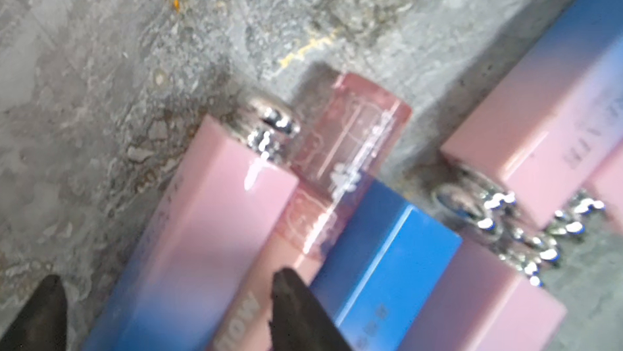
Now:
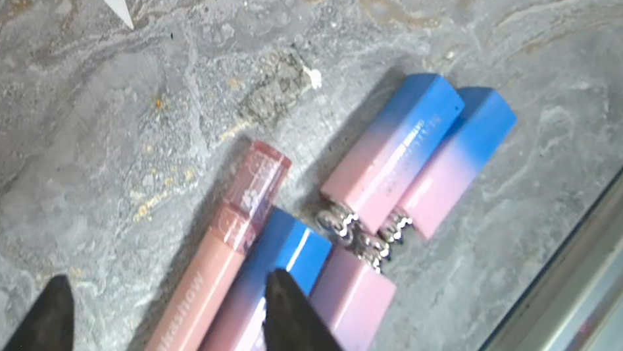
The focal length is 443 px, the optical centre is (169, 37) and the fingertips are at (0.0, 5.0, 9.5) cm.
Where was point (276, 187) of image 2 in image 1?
[382, 152]
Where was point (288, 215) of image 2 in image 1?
[389, 192]
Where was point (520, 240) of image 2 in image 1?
out of view
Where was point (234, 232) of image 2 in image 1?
[307, 226]
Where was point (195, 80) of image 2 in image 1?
out of view
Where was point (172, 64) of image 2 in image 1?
out of view
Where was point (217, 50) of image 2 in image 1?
out of view
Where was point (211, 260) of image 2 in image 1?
[269, 267]
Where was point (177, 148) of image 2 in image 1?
[207, 79]
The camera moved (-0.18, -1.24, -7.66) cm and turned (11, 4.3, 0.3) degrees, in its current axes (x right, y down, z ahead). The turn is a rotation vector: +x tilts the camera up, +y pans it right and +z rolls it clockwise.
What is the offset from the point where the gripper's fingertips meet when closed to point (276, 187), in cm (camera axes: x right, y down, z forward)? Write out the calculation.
In image 1: (382, 152)
Lens distortion: small
Corrected for the turn = (382, 152) rotated by (-11, -4.3, -0.3) degrees = (357, 242)
Parallax in x = 357 − 276 = 81 px
Pixels from centre = 357 − 169 = 188 px
Depth = (focal length × move right − pixels from centre × move ahead) ÷ parallax = (443 × (-0.18) − 188 × (-7.66)) ÷ 81 = (-79.74 − (-1440.08)) ÷ 81 = 1360.34 ÷ 81 = 16.8 cm
Right of the camera ≈ 4.1 cm
Down from the camera ≈ 5.3 cm
From the fingertips = (right, down, depth) − fingertips = (4.1, 5.3, 16.8) − (0.0, 5.0, 9.5) = (4.1, 0.3, 7.3) cm
Is that point where the fingertips would close? no
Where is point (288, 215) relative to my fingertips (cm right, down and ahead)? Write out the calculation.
In image 1: (389, 192)
Lens distortion: small
Corrected for the turn = (389, 192) rotated by (-11, -4.3, -0.3) degrees = (368, 287)
Parallax in x = 368 − 288 = 80 px
Pixels from centre = 368 − 169 = 199 px
Depth = (focal length × move right − pixels from centre × move ahead) ÷ parallax = (443 × (-0.18) − 199 × (-7.66)) ÷ 80 = (-79.74 − (-1524.34)) ÷ 80 = 1444.6 ÷ 80 = 18.1 cm
Right of the camera ≈ 4.9 cm
Down from the camera ≈ 6.8 cm
From the fingertips = (right, down, depth) − fingertips = (4.9, 6.8, 18.1) − (0.0, 5.0, 9.5) = (4.9, 1.8, 8.6) cm
Is that point where the fingertips would close? no
